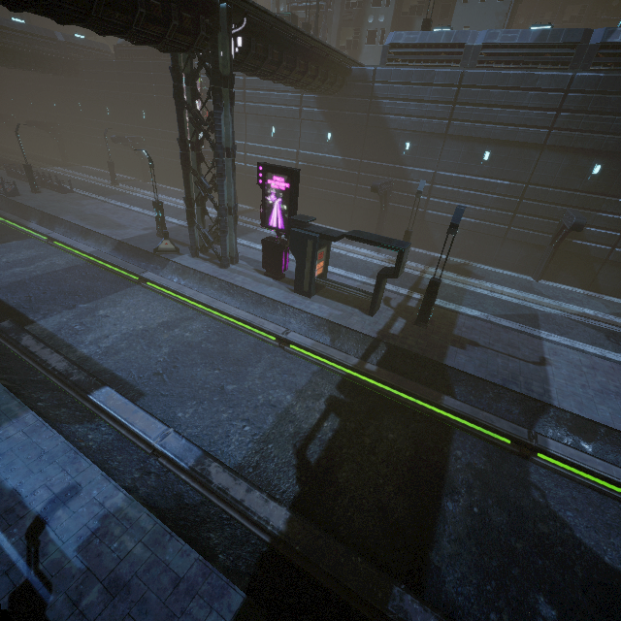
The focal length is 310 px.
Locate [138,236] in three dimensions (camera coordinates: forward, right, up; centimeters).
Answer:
(2216, -1229, 530)

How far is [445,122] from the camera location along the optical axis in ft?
70.4

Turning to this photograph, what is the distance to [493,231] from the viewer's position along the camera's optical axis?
22672 mm

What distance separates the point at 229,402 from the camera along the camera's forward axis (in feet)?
37.7

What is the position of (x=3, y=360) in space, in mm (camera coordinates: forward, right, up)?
(11875, -11745, -1911)

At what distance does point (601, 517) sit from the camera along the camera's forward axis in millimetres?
9133

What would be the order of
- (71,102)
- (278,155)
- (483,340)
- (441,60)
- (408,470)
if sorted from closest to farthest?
(408,470), (483,340), (441,60), (278,155), (71,102)

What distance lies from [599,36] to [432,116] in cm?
888

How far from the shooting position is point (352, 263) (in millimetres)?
21625

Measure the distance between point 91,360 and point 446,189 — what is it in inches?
958

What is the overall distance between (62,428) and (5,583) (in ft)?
13.4

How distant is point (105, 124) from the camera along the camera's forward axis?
38.5m

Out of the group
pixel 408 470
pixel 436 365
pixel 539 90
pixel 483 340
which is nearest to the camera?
pixel 408 470

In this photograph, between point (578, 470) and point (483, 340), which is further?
point (483, 340)

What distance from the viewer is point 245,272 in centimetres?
1872

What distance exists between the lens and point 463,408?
11328 mm

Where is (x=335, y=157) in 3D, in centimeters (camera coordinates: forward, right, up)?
(2617, 209, 1288)

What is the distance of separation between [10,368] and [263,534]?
1121 centimetres

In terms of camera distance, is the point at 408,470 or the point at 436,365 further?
the point at 436,365

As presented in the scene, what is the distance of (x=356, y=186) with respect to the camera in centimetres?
2653

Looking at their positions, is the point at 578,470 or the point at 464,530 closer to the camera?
the point at 464,530

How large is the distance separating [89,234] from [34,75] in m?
38.7

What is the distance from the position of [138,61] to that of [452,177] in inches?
1333
